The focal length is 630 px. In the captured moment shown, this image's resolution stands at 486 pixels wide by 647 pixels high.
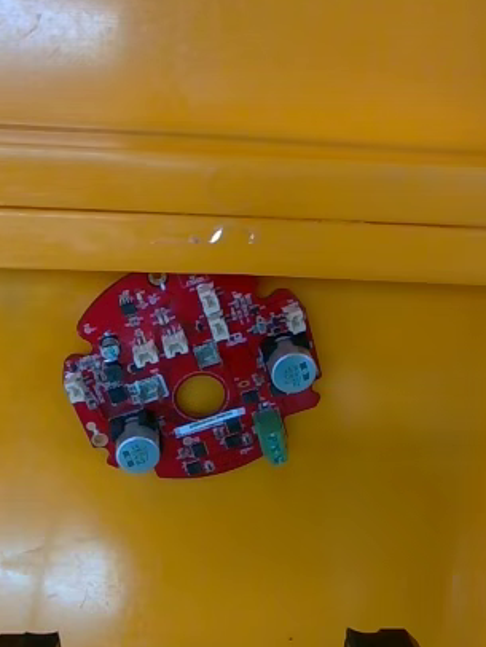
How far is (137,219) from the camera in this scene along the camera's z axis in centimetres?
15.8

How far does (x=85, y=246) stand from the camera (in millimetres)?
158

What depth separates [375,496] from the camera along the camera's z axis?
10.37 inches

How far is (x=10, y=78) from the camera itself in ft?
0.673

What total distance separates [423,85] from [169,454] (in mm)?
162

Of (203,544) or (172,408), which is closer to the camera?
(172,408)

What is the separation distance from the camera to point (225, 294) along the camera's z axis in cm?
21.8

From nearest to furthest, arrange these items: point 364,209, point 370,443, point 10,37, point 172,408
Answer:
point 364,209, point 10,37, point 172,408, point 370,443

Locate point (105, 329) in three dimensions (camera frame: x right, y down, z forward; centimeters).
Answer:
(-4.8, 0.2, 21.7)

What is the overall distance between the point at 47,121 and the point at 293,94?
8.4 cm

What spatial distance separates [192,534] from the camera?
25.8 centimetres

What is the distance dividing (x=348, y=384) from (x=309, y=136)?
0.309ft

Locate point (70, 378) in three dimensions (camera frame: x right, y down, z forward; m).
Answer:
(-0.062, 0.020, 0.221)

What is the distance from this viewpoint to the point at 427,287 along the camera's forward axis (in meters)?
0.241

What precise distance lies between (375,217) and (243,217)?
0.034 meters

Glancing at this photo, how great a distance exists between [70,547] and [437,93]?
0.732ft

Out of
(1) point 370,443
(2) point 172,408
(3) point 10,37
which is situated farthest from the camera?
(1) point 370,443

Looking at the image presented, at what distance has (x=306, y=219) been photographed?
0.163m

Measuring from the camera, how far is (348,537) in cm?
26.7

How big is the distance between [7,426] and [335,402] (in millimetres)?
128

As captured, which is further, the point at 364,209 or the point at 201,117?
the point at 201,117

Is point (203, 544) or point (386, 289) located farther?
point (203, 544)

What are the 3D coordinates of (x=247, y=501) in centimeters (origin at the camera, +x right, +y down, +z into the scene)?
(0.2, 7.4, 25.6)
